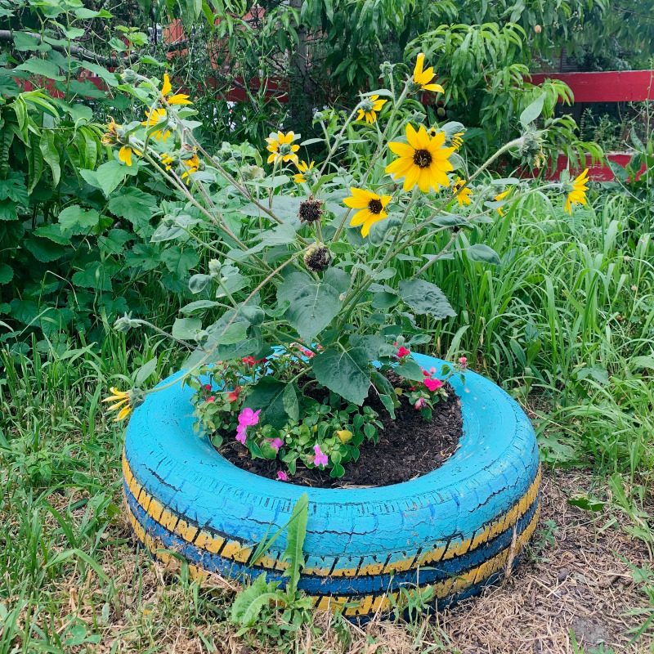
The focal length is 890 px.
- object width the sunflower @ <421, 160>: 9 cm
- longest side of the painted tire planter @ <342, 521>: 63 cm
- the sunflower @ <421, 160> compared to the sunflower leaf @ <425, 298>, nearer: the sunflower
